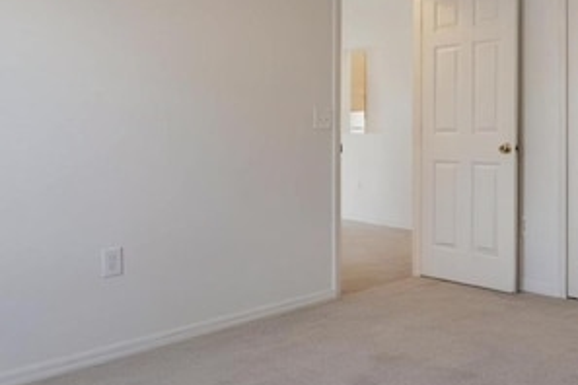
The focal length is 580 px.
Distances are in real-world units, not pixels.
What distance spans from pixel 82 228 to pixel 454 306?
1.98 metres

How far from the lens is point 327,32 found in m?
3.46

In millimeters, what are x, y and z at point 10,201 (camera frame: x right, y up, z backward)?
(-1058, -20, -2618)

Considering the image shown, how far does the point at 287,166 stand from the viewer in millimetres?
3386

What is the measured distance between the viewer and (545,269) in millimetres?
3436

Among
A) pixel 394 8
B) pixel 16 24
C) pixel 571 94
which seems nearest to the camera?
pixel 16 24

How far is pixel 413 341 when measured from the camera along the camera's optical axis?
2816mm

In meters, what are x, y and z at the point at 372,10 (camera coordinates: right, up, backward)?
(0.95, 2.05, -6.35)

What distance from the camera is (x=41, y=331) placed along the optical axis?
2.73 meters

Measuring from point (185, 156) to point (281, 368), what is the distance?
1123 mm

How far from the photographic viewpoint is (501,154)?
3506mm

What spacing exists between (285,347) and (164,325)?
0.60 meters

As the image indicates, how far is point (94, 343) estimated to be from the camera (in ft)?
9.39

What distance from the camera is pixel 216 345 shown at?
9.76ft

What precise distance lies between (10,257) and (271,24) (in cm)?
165

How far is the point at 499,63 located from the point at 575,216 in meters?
1.08

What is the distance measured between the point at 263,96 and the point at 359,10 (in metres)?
3.69

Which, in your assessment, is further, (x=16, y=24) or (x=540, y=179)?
(x=540, y=179)

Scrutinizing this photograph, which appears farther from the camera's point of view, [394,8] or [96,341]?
[394,8]

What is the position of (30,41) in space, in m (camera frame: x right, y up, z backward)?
(-1.00, 0.62, -2.59)

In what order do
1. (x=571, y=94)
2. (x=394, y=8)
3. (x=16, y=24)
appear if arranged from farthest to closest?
(x=394, y=8), (x=571, y=94), (x=16, y=24)

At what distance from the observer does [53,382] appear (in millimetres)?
2686
